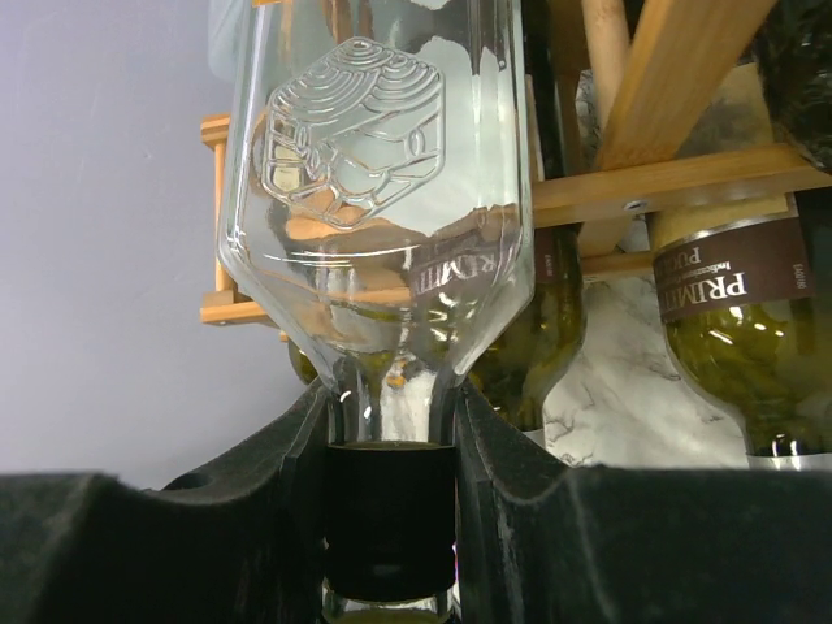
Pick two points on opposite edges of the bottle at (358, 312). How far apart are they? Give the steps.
Physical span ≈ 6.1 cm
Edge pixels: (267, 312), (518, 312)
Span in the image = 518 − 267 = 251 px
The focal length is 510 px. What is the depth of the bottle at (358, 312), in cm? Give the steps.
Depth = focal length × physical span ÷ span in the image = 510 × 6.1 ÷ 251 = 12.4 cm
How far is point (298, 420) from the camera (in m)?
0.105
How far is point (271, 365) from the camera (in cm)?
71.4
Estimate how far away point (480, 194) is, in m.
0.118
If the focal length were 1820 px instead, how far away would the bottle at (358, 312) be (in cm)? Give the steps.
Depth = focal length × physical span ÷ span in the image = 1820 × 6.1 ÷ 251 = 44.2 cm
